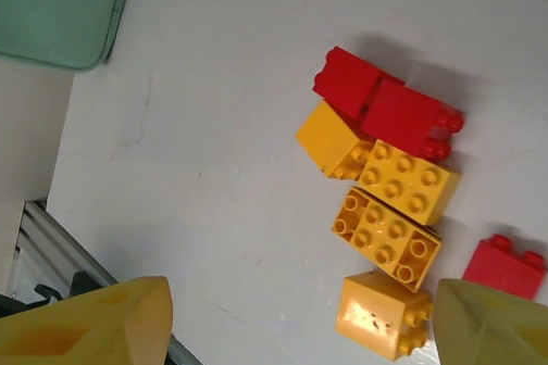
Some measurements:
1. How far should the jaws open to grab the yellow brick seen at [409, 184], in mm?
About 30 millimetres, judging by the image.
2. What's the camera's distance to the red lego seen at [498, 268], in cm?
About 20 centimetres.
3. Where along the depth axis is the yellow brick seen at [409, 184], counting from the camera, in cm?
It's about 23 centimetres away.
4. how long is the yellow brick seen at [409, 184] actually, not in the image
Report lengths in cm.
Approximately 5 centimetres.
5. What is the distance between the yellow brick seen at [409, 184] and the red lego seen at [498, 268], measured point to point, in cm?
About 6 centimetres.
